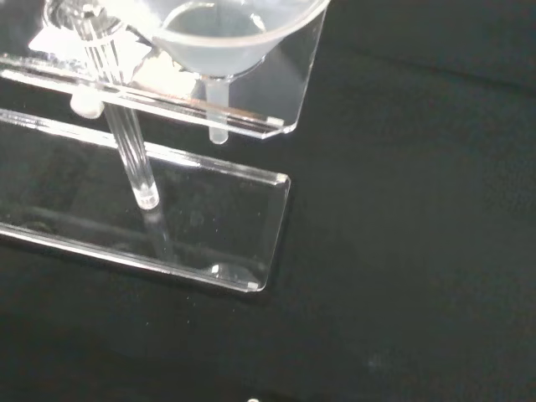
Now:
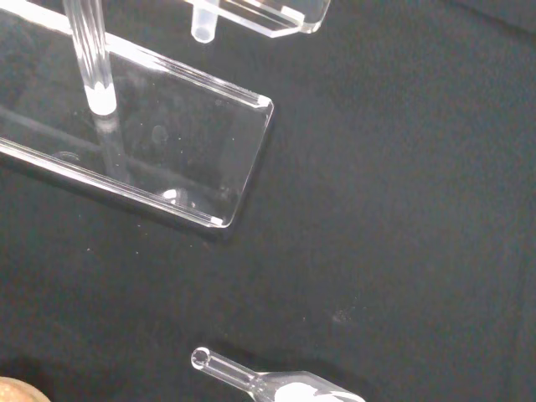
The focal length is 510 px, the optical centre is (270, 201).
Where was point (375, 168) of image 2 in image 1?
[389, 222]
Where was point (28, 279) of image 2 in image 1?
[98, 355]
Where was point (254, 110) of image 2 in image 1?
[274, 187]
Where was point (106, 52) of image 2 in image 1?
[147, 158]
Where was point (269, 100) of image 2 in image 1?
[286, 176]
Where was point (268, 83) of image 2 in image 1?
[284, 162]
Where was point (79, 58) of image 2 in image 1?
[126, 166]
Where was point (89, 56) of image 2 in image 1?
[133, 163]
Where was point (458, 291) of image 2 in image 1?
[484, 326]
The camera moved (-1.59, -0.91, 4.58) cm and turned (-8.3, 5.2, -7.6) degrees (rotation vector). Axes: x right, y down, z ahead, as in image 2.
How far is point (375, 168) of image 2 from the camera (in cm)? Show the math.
Same point in image 1: (389, 222)
Lens distortion: small
With the camera's turn undone = (389, 222) rotated by (8.3, -5.2, 7.6) degrees = (342, 161)
Parallax in x = 342 - 375 = -33 px
Pixels from centre = 342 - 270 = 72 px
Depth = (focal length · move right - pixels from centre · move ahead) / parallax = (510 · (-1.59) - 72 · 4.58) / (-33) = (-810.9 - 329.76) / (-33) = -1140.66 / (-33) = 34.6 cm
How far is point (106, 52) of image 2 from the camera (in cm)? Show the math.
Same point in image 1: (147, 158)
Lens distortion: small
With the camera's turn undone = (147, 158) rotated by (8.3, -5.2, 7.6) degrees = (105, 60)
Parallax in y = 60 - 52 = 8 px, too small to triangulate
Depth by eye ≈ 26.9 cm
